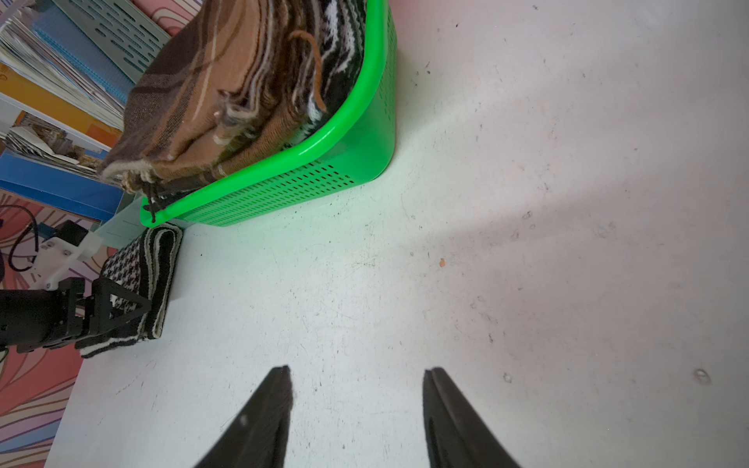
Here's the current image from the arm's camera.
* **distance from fingertips to the bright green basket at [341, 158] (cm):** 15.8
